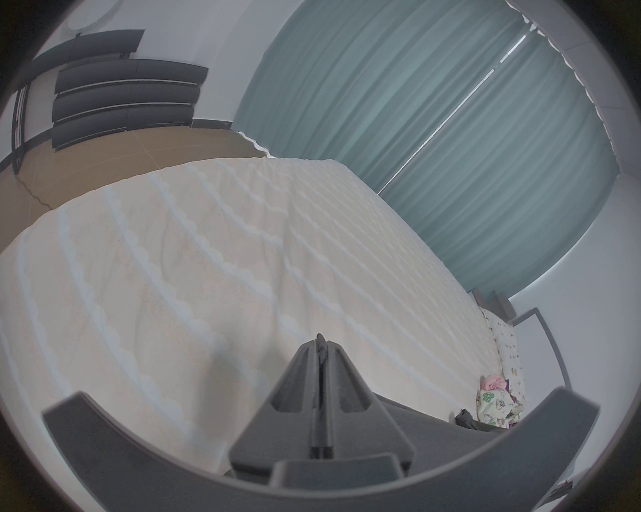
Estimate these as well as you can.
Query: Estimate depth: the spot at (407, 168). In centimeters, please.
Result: 114.7 cm, roughly.
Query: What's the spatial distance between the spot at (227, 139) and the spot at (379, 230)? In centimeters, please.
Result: roughly 170.9 cm
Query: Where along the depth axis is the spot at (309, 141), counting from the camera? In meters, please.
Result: About 1.363 m.
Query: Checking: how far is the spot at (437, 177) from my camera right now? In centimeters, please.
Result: It's 109.0 cm away.
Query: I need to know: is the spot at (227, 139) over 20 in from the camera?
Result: yes
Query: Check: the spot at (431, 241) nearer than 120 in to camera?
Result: yes
